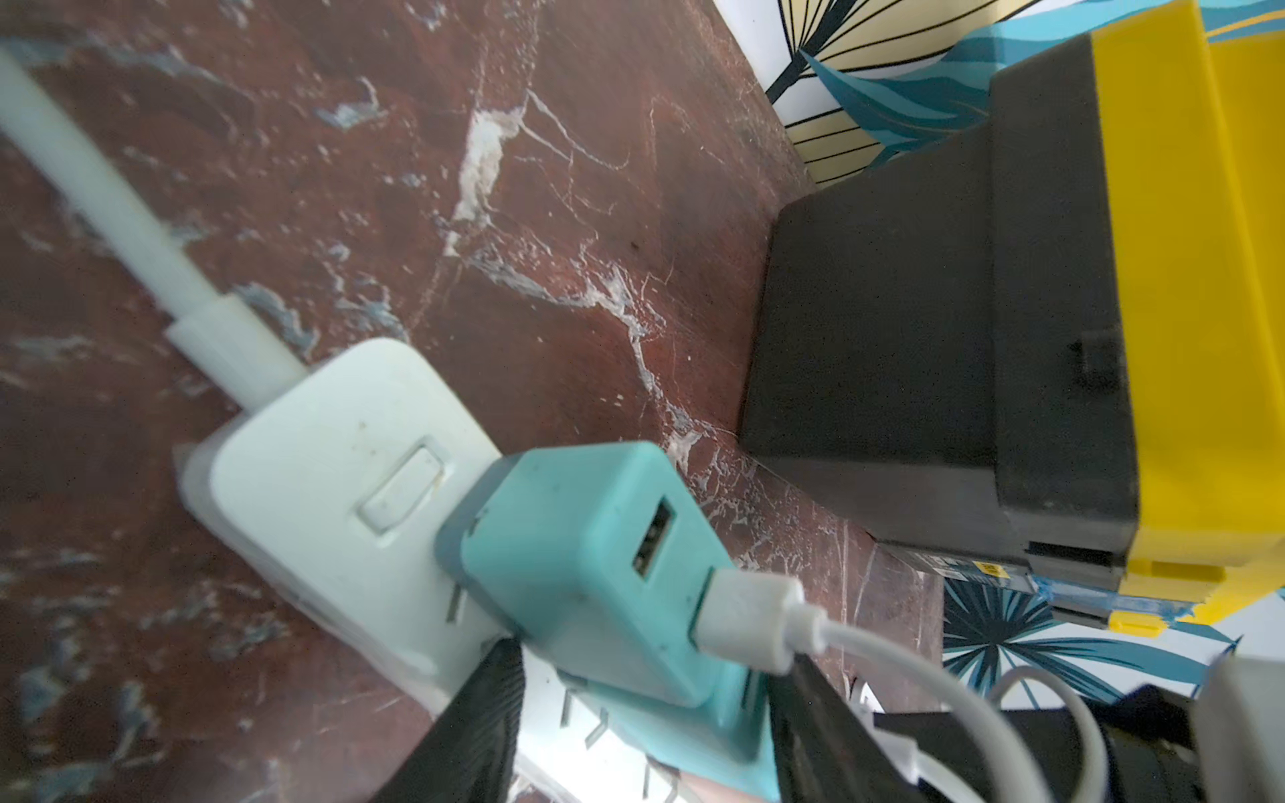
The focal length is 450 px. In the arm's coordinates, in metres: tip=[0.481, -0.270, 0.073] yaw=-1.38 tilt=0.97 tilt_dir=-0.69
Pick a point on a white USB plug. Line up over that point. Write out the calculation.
White USB plug: pixel (747, 615)
Where the gripper would land: (641, 654)
Gap right in the picture ≈ -0.007 m, after correcting for the viewing angle (in raw pixels, the point is right of the landing spot)
Gap up in the picture ≈ 0.016 m
Picture right, in the arm's axes = (cos(yaw), sin(yaw)) = (cos(-1.38), sin(-1.38)) = (0.190, -0.982)
Picture up, in the arm's axes = (-sin(yaw), cos(yaw)) = (0.982, 0.190)
Move = gap right * picture right + gap up * picture up = -0.007 * (0.190, -0.982) + 0.016 * (0.982, 0.190) = (0.014, 0.010) m
New position = tip + move = (0.481, -0.270) + (0.014, 0.010) = (0.495, -0.260) m
Length of the move = sqrt(0.014^2 + 0.010^2) = 0.017 m
Lined up before the move (within 0.02 m)? 0.017 < 0.02, so yes
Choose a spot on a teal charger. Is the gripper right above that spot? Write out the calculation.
Teal charger: pixel (576, 556)
Where the gripper would land: (641, 654)
Gap right in the picture ≈ -0.032 m
Gap up in the picture ≈ 0.026 m
Picture right, in the arm's axes = (cos(yaw), sin(yaw)) = (cos(-1.38), sin(-1.38)) = (0.190, -0.982)
Picture up, in the arm's axes = (-sin(yaw), cos(yaw)) = (0.982, 0.190)
Move = gap right * picture right + gap up * picture up = -0.032 * (0.190, -0.982) + 0.026 * (0.982, 0.190) = (0.019, 0.036) m
New position = tip + move = (0.481, -0.270) + (0.019, 0.036) = (0.500, -0.234) m
Length of the move = sqrt(0.019^2 + 0.036^2) = 0.041 m
Lined up (within 0.02 m)? 0.041 >= 0.02, so no
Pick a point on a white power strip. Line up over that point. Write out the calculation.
White power strip: pixel (326, 444)
Where the gripper would land: (641, 654)
Gap right in the picture ≈ -0.054 m
Gap up in the picture ≈ 0.042 m
Picture right, in the arm's axes = (cos(yaw), sin(yaw)) = (cos(-1.38), sin(-1.38)) = (0.190, -0.982)
Picture up, in the arm's axes = (-sin(yaw), cos(yaw)) = (0.982, 0.190)
Move = gap right * picture right + gap up * picture up = -0.054 * (0.190, -0.982) + 0.042 * (0.982, 0.190) = (0.031, 0.061) m
New position = tip + move = (0.481, -0.270) + (0.031, 0.061) = (0.512, -0.209) m
Length of the move = sqrt(0.031^2 + 0.061^2) = 0.068 m
Lined up before the move (within 0.02 m)? 0.068 >= 0.02, so no
